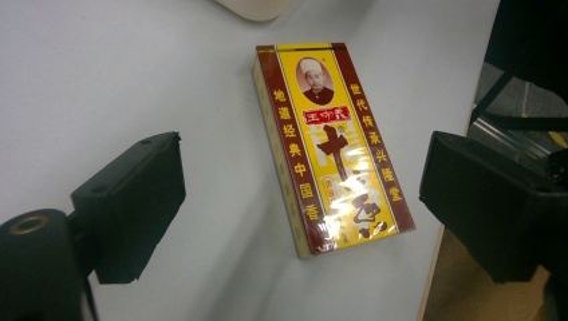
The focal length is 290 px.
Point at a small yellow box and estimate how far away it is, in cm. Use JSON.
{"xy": [343, 197], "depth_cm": 14.4}
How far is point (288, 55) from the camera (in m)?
0.170
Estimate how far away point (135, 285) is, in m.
0.130
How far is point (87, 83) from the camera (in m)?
0.160
